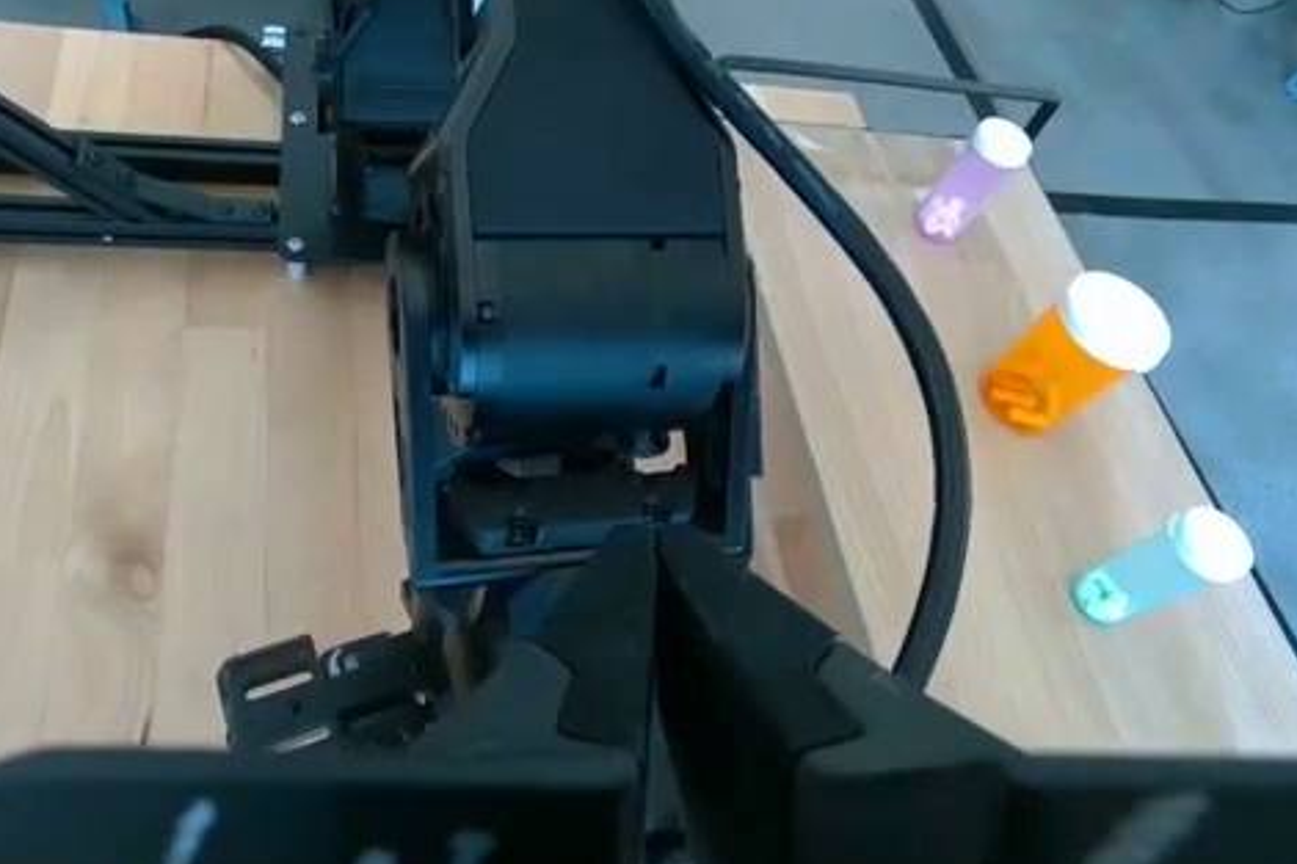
Edge to edge, how wide is the white cap at (1113, 316) (cm)?
=> 4.5
